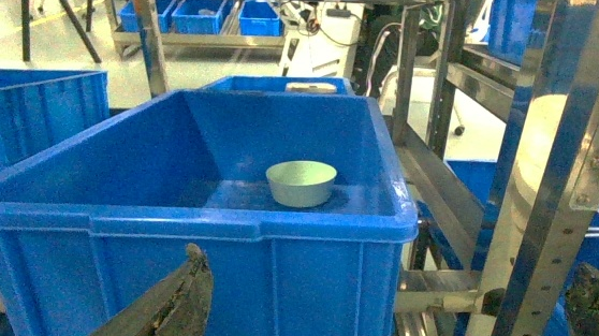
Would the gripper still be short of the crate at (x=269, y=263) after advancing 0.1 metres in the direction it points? yes
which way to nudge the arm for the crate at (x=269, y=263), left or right left
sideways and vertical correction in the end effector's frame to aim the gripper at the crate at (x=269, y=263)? 0.073 metres left, 0.152 metres down
